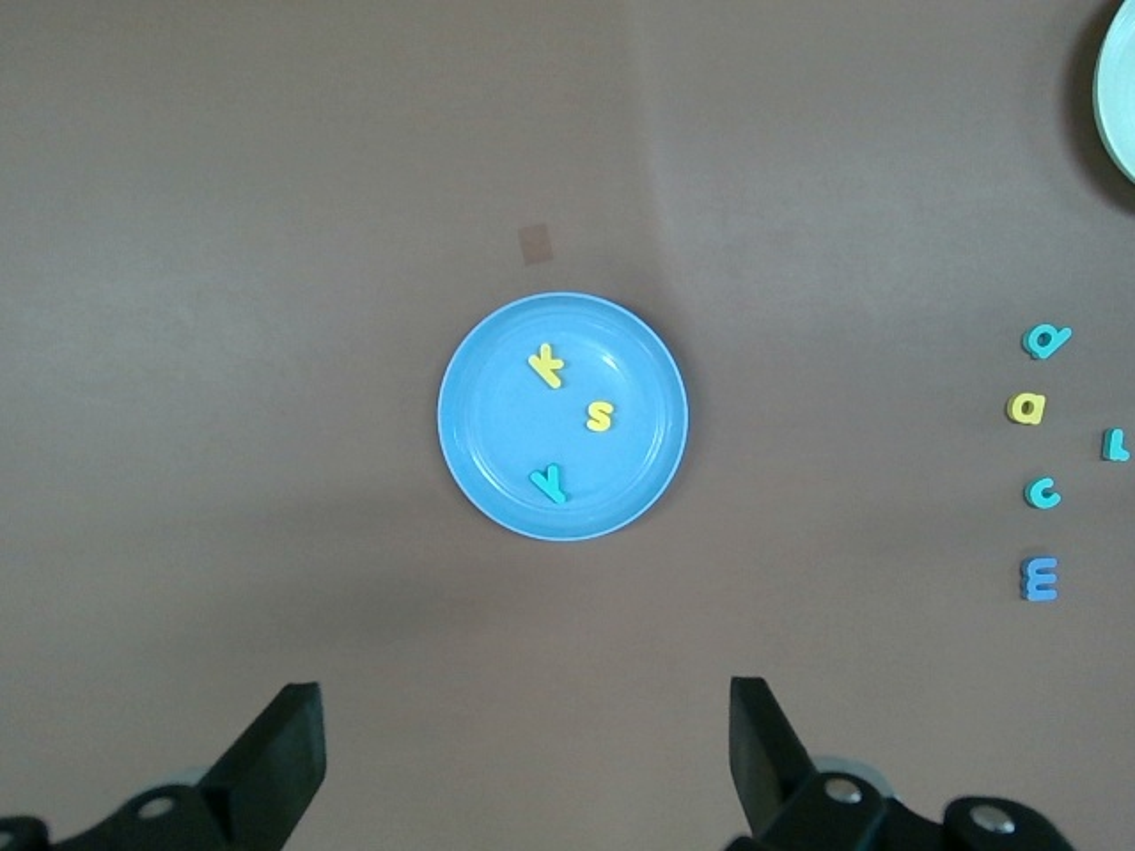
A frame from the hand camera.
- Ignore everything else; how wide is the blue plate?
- 8 inches
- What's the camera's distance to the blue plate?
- 22 inches
